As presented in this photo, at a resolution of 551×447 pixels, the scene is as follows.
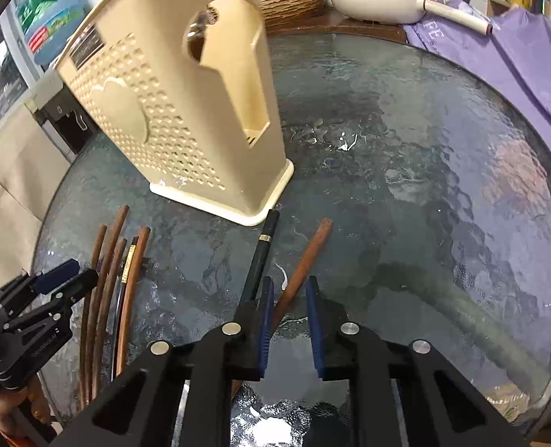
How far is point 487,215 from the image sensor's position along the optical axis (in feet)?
0.40

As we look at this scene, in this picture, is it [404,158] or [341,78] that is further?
[341,78]

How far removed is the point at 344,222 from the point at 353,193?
0.082ft

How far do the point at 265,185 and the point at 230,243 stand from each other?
4.6 cm

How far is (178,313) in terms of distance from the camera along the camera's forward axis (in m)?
0.14

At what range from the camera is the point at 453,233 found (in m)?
0.12

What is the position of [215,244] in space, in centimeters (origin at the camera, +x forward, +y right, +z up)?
(16.1, -4.1, -1.4)

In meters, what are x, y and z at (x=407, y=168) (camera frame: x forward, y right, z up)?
(0.160, 0.101, 0.043)

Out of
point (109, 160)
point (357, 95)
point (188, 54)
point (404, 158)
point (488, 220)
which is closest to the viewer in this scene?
point (188, 54)

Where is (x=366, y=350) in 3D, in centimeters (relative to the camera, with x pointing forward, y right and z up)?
(6.1, 2.7, -3.9)

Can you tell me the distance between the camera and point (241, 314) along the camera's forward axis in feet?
0.28

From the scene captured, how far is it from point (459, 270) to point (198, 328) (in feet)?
0.55

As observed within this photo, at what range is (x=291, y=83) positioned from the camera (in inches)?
10.43

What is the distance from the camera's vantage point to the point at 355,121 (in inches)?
7.83

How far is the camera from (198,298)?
14.2 cm

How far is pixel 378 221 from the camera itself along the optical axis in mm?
144

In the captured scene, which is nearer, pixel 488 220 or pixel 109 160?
pixel 488 220

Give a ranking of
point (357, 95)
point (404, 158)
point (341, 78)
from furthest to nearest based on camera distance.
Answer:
point (341, 78), point (357, 95), point (404, 158)

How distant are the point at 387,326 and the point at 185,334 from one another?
0.397 feet

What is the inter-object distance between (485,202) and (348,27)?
21.02 inches

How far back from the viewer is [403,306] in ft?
0.37

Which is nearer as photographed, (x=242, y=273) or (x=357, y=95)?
(x=242, y=273)

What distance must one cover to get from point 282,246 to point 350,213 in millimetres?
50
